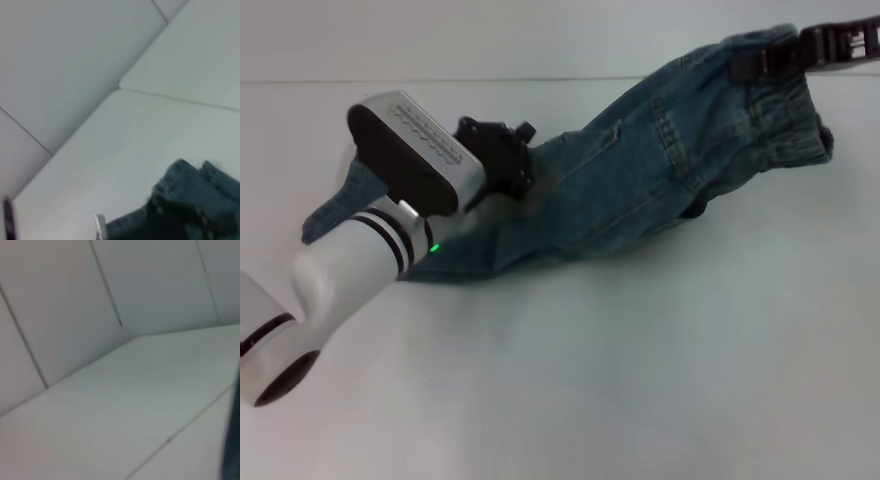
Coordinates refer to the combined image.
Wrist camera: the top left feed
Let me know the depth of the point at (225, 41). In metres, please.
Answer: Its depth is about 0.780 m.
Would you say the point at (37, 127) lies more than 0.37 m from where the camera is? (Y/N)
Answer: Y
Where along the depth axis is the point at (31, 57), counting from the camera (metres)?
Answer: 0.861 m from the camera.
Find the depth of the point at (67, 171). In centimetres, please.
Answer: 82.1 cm.
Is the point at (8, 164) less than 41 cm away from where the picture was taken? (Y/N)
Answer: N
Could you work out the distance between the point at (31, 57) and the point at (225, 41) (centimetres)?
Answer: ~36.9 cm
